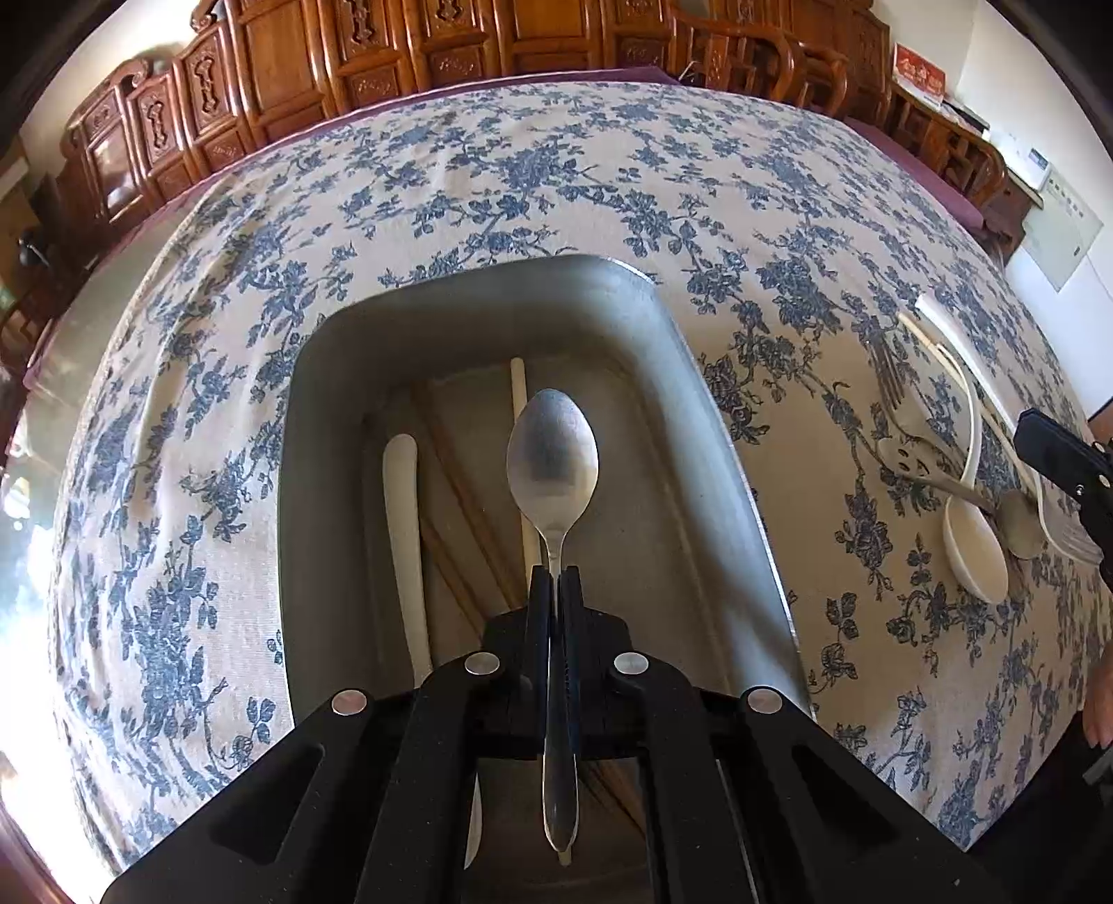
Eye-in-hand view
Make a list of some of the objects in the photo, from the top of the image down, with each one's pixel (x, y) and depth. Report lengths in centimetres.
- metal fork: [897, 405]; 17.0 cm
- white spoon: [399, 466]; 15.1 cm
- gray metal tray: [670, 542]; 14.7 cm
- wooden chopstick: [531, 546]; 14.8 cm
- wooden chopstick: [513, 594]; 14.1 cm
- wooden chopstick: [465, 597]; 14.0 cm
- wooden chopstick: [607, 781]; 11.4 cm

